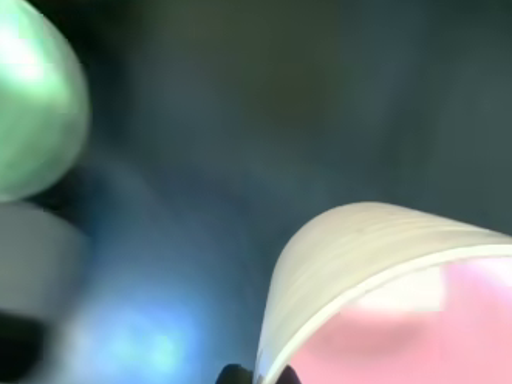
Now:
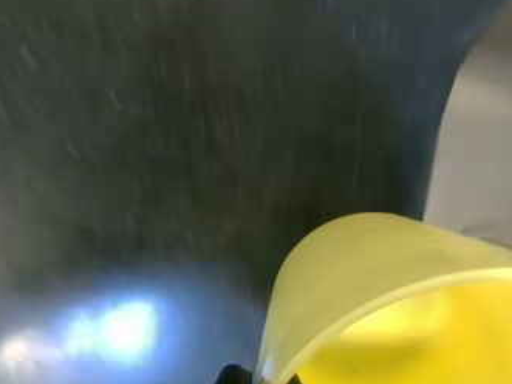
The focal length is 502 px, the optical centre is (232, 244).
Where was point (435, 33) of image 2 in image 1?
hidden
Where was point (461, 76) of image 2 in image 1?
hidden
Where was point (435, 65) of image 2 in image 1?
hidden
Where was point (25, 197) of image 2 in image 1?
hidden
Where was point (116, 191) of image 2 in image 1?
hidden
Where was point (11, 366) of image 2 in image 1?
out of view
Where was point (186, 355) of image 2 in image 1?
out of view
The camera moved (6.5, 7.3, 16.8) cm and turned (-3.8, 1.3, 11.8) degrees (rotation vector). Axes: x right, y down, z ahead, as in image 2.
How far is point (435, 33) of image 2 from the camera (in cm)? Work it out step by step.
Same point in image 1: hidden, so can't triangulate
Depth ~ 16.5 cm
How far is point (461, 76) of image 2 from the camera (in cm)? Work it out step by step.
Same point in image 1: hidden, so can't triangulate
Depth ~ 17.1 cm
